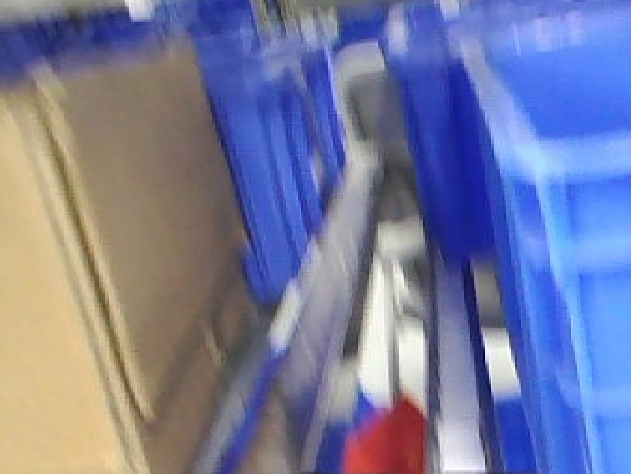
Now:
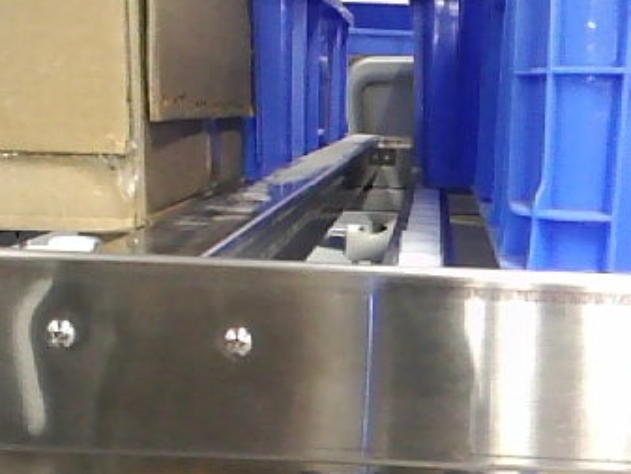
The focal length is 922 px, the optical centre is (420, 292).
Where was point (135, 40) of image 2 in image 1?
[103, 341]
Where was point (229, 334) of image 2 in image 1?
out of view
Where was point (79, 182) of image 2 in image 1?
out of view
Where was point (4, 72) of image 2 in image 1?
out of view
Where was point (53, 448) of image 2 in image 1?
out of view
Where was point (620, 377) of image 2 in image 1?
out of view
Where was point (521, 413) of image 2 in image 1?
out of view
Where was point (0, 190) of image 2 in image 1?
out of view
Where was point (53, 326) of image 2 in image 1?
out of view
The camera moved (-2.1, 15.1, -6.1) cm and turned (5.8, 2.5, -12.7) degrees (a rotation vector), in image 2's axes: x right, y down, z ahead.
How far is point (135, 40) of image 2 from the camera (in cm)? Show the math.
Same point in image 1: (103, 341)
Lens distortion: small
With the camera's turn undone = (103, 341) rotated by (-5.8, -2.5, 12.7) degrees = (42, 359)
Parallax in y = 359 - 40 = 319 px
Pixels from centre = 359 - 292 = 67 px
Depth = (focal length × move down - pixels from centre × move ahead) / parallax = (922 × 15.1 - 67 × (-6.1)) / 319 = (13922.2 - (-408.7)) / 319 = 14330.9 / 319 = 44.9 cm
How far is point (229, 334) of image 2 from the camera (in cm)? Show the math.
Same point in image 1: out of view, so can't triangulate
Depth by eye ≈ 29.9 cm
